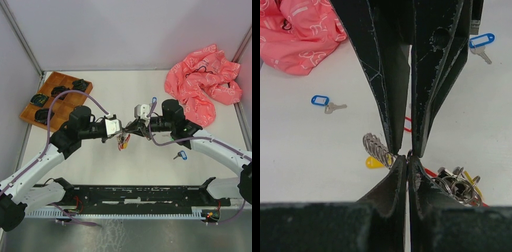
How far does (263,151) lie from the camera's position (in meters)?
0.530

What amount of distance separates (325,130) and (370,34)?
0.393 metres

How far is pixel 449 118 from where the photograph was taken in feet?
1.250

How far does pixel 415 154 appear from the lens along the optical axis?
0.144 metres

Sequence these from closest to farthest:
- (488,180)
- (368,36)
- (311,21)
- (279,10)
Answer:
(368,36) → (488,180) → (311,21) → (279,10)

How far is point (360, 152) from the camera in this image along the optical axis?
42.9 cm

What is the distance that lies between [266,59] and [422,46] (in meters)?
0.549

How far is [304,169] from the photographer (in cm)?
46.8

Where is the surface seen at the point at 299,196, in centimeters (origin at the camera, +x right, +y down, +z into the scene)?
(-16.3, 13.4, 45.0)

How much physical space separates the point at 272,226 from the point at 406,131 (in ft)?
1.233

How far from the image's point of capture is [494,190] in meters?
0.314

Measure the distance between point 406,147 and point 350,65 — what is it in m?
0.238

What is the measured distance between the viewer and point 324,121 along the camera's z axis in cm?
49.1

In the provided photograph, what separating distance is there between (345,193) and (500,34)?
398mm

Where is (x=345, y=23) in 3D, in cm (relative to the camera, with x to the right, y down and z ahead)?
(-1.8, -4.7, 10.8)

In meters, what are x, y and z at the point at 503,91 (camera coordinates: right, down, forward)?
(0.194, -0.057, 0.359)

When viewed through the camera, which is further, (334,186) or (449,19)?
(334,186)

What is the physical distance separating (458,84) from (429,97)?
302mm

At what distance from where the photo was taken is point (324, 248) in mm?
31

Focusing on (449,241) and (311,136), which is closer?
(449,241)

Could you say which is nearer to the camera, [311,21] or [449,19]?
[449,19]

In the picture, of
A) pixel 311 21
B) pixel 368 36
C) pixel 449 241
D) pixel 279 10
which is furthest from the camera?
pixel 279 10

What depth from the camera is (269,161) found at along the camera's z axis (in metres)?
0.514
